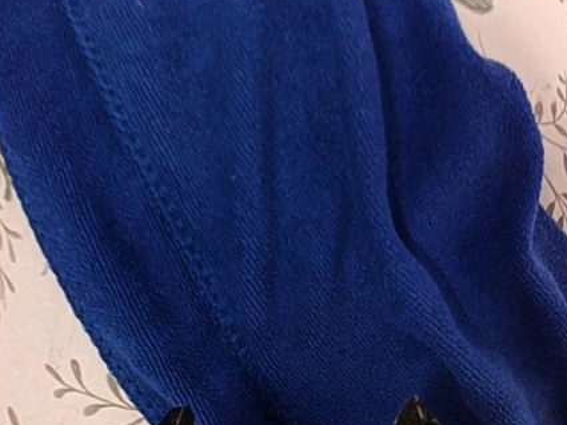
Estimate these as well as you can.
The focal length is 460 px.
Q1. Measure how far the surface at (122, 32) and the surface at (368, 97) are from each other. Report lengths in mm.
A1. Best guess: 71 mm.

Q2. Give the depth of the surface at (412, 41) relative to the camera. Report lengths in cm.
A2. Roughly 12.3 cm from the viewpoint.

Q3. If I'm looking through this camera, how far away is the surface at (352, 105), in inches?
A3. I'd say 4.7 in.

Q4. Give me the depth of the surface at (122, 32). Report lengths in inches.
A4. About 4.5 in from the camera.

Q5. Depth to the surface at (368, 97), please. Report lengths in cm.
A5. Estimated at 12.1 cm.

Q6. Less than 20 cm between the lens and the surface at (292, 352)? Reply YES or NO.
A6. YES

